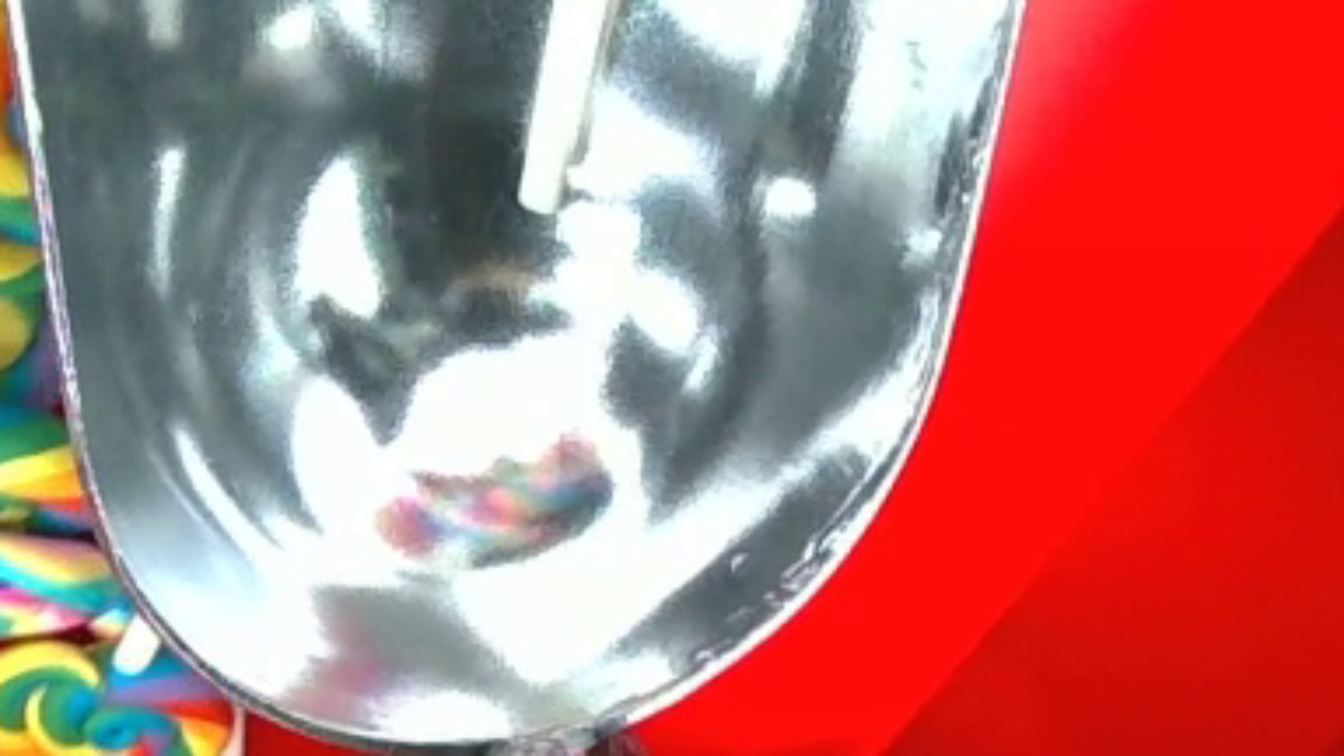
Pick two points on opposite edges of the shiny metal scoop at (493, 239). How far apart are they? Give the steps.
Physical size ~ 6.6 cm
Opposite edges: (47, 239), (967, 239)
Size in the image = 967 - 47 = 920 px
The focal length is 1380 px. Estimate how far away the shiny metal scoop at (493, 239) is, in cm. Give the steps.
Depth = focal length * physical size / size in the image = 1380 * 6.6 / 920 = 9.9 cm
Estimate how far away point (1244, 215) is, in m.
0.17
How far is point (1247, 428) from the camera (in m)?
0.17
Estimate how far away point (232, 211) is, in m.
0.10
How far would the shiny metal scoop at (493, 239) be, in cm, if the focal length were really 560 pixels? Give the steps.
Depth = focal length * physical size / size in the image = 560 * 6.6 / 920 = 4.0 cm
